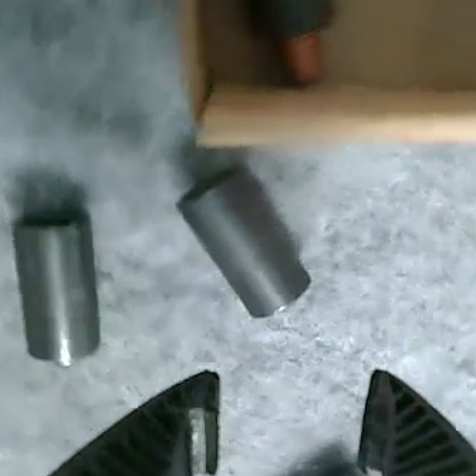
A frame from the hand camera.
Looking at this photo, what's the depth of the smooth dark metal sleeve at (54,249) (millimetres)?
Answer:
146 mm.
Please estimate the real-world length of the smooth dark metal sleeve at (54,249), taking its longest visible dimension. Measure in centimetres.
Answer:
3.5 cm.
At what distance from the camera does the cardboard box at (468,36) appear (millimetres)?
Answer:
149 mm.
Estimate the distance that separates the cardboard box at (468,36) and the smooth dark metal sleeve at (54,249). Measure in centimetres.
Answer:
10.7 cm.
